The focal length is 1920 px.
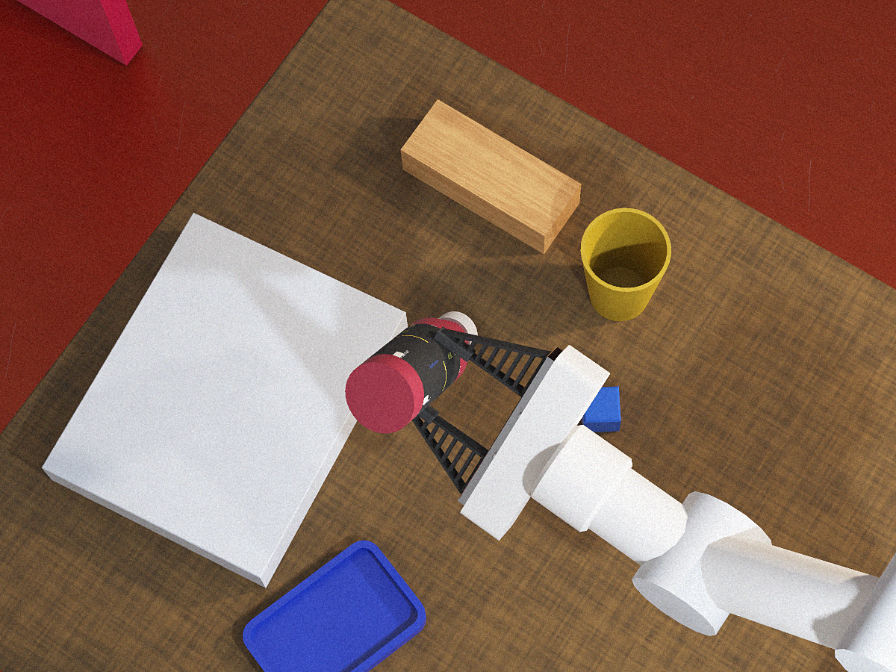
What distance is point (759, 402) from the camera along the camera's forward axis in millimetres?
1440

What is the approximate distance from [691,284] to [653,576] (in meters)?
0.36

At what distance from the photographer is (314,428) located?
1407mm

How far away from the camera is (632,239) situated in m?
1.43

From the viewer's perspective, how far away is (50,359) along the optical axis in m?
2.37

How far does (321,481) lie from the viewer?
1.42m

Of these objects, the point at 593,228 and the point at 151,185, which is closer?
the point at 593,228

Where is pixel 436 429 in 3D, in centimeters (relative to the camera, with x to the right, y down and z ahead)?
(-0.7, 6.0, 123.3)

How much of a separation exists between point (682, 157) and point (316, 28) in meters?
0.97

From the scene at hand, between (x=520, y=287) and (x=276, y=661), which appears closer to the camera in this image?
(x=276, y=661)

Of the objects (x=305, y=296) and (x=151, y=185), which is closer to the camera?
(x=305, y=296)

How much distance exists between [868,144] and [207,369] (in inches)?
49.93

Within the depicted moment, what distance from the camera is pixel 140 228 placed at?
2.43 m

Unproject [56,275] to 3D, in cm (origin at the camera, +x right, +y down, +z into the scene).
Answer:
(-49.1, -7.5, 241.2)

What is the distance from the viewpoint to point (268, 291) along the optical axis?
1.44m

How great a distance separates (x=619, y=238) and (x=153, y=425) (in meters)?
0.37

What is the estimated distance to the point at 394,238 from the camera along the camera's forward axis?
58.79 inches
